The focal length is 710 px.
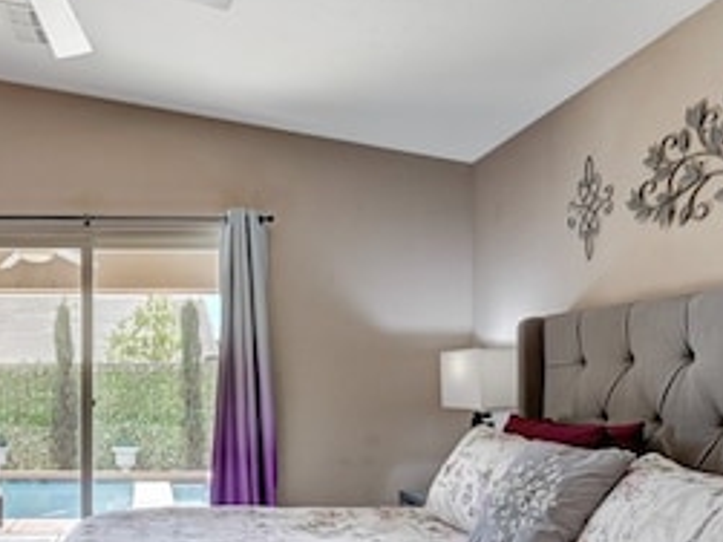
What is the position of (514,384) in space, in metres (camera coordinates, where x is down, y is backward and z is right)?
(0.50, -3.27, 0.59)

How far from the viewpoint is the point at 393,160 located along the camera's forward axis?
408cm

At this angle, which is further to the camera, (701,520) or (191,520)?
(191,520)

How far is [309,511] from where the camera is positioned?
2640 mm

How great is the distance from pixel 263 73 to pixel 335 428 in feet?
5.84

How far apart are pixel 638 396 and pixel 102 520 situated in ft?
5.94

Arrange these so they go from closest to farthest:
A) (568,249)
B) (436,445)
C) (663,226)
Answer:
(663,226), (568,249), (436,445)

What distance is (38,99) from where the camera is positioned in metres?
3.58

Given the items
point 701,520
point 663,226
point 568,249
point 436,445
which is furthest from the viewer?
point 436,445

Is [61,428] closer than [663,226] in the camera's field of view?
No

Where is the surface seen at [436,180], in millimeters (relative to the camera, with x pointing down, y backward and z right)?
(-442, -4112, 321)

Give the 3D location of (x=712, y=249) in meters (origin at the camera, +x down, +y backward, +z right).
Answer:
(-0.03, -2.57, 0.98)

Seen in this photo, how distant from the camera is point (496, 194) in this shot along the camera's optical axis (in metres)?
3.89

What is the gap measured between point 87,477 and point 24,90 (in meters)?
2.07

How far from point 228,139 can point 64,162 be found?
873mm

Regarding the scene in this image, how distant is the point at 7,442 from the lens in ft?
11.0

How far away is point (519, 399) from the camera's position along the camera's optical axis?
3.23 meters

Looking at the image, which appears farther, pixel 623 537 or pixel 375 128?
pixel 375 128

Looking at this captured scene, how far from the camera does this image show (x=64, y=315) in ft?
11.6

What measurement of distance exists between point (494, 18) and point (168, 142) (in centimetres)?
174

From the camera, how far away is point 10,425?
337 centimetres

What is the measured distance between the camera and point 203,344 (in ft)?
12.2

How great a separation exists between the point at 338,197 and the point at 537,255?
1.03 metres
